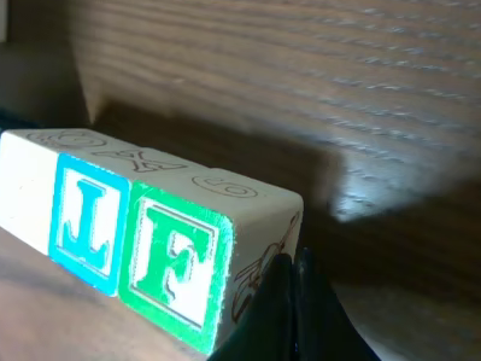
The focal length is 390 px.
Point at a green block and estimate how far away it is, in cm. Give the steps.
Position in the image: (180, 234)
Endpoints: (163, 327), (185, 200)
Size in the image = √((185 - 163)² + (327 - 200)²) = 129 px
True size ≈ 2.9 cm
Depth = focal length · true size / size in the image = 390 · 2.9 / 129 = 8.8 cm
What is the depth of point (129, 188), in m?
0.090
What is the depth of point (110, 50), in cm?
13.6
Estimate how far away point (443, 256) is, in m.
0.084
